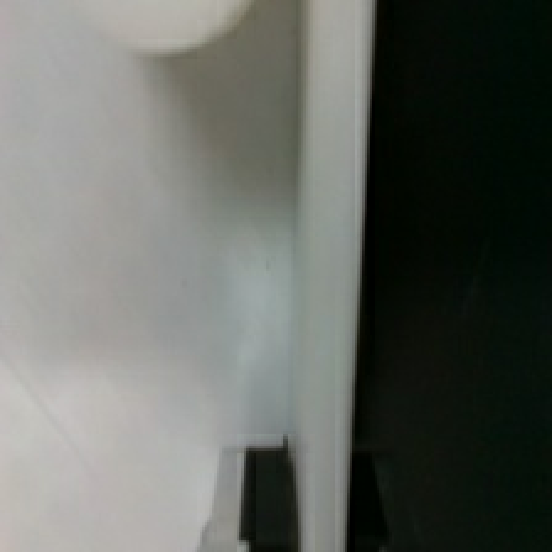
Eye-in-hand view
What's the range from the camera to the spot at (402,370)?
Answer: 9.2 cm
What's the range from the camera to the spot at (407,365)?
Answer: 9.2 cm
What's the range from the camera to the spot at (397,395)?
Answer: 9.5 cm
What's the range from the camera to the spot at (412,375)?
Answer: 9.3 cm
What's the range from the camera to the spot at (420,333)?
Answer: 9.1 cm
